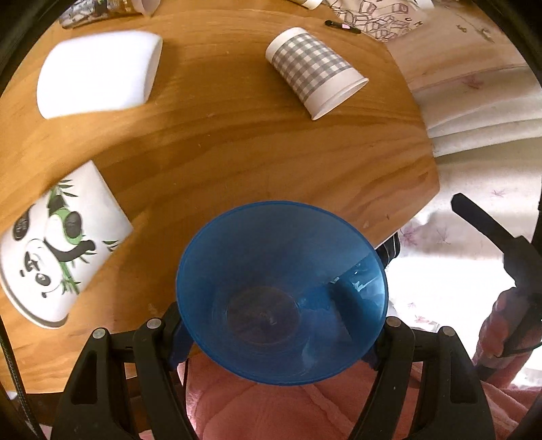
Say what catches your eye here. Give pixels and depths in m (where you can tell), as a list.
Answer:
- panda cup (58, 244)
- translucent blue plastic cup (281, 291)
- grey checked cup (315, 71): 0.134 m
- plain white cup (98, 73)

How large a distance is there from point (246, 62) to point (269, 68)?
0.026 m

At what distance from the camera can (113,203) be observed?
85 millimetres

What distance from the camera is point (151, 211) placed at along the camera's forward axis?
132 millimetres

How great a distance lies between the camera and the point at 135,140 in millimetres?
123

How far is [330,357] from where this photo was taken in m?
0.075

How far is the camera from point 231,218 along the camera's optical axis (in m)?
0.081

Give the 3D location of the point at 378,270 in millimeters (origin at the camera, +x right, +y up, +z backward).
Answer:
(45, -19, -79)

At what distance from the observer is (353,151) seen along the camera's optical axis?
225 millimetres

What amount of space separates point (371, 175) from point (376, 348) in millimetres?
228

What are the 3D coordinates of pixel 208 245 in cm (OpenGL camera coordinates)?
(-2.6, -0.8, -8.2)

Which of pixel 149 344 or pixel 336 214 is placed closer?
pixel 149 344

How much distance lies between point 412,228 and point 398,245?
7.7 centimetres

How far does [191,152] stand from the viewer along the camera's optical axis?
144 millimetres

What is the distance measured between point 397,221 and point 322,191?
0.516ft

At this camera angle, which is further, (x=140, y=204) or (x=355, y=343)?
(x=140, y=204)

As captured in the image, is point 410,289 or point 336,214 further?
point 410,289

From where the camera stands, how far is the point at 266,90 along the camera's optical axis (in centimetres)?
17.1
